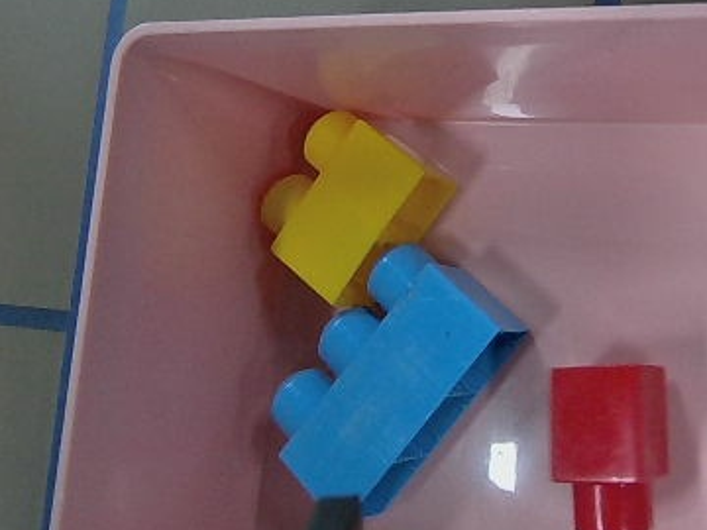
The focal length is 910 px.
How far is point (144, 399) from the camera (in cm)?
32.5
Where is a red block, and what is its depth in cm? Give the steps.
Position in the image: (607, 407)
Edge pixels: (552, 456), (666, 453)
Span in pixels = √((666 - 552)² + (456 - 453)²) = 114 px
Physical span ≈ 3.8 cm
Distance = focal length · physical span / span in pixels = 910 · 3.8 / 114 = 30.3 cm
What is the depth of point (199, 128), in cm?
34.5
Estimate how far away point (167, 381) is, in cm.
33.5
